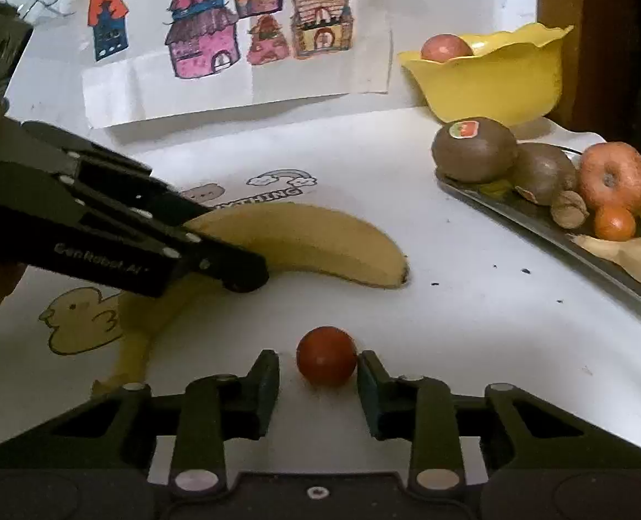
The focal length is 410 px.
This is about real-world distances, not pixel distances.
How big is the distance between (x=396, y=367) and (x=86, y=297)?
181mm

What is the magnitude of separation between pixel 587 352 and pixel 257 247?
178 mm

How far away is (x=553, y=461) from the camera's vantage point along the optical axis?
0.182ft

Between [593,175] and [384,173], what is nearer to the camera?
[593,175]

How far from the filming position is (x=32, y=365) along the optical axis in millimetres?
175

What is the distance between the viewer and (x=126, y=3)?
1.064 ft

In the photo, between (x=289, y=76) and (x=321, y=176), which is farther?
(x=289, y=76)

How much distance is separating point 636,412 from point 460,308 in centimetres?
10.7

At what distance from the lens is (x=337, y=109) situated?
0.489 meters

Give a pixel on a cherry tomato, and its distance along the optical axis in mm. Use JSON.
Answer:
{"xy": [326, 355], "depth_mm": 146}

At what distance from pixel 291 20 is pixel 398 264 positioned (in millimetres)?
342

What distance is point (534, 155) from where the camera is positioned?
28.0 centimetres

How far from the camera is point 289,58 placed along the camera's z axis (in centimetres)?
42.5

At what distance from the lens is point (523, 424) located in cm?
7.0

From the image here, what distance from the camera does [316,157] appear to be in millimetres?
382

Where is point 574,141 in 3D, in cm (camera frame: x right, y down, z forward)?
(31.7, -14.9, 42.9)

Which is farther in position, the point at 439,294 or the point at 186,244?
the point at 439,294

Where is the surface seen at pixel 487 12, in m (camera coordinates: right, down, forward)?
(0.255, -0.378, 0.509)
